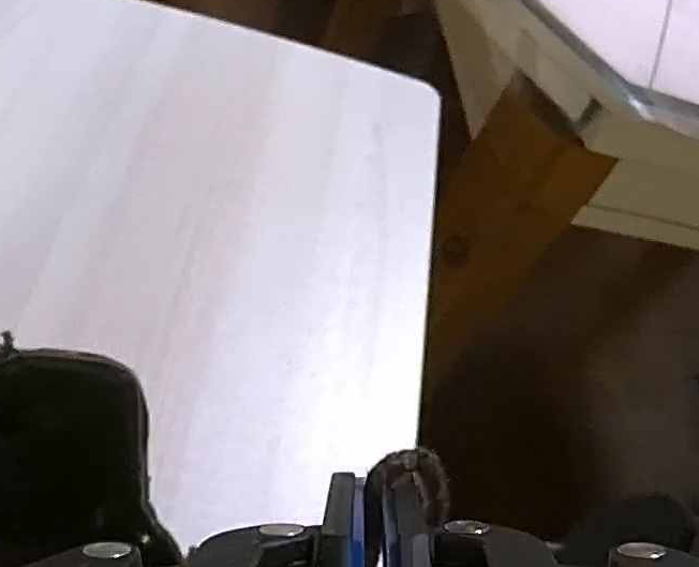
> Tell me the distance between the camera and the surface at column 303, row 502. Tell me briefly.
37.7 centimetres, roughly.
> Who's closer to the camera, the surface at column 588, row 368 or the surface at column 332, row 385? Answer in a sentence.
The surface at column 332, row 385 is closer to the camera.
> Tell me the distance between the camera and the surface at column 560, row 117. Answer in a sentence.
Its depth is about 61.2 centimetres.
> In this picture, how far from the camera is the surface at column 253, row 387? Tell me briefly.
Looks like 40.8 centimetres.
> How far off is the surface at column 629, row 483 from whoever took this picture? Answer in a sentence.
The depth is 126.5 centimetres.
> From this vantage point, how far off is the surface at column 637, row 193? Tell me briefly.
About 64.4 centimetres from the camera.
